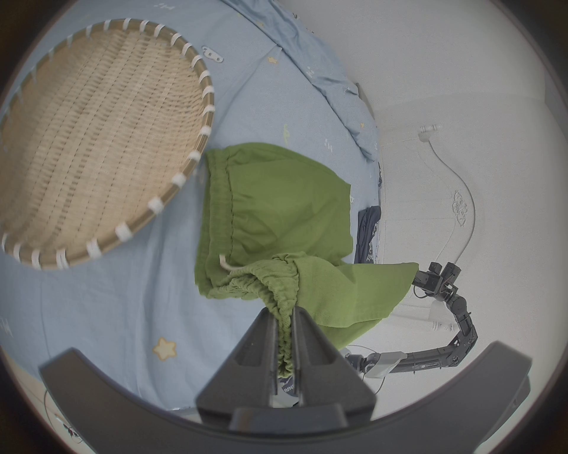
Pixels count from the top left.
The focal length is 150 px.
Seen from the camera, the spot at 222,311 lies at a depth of 204 mm.
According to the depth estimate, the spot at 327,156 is 442 mm from the camera.
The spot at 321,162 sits 416 mm from the camera.
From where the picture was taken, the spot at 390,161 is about 1003 mm away.
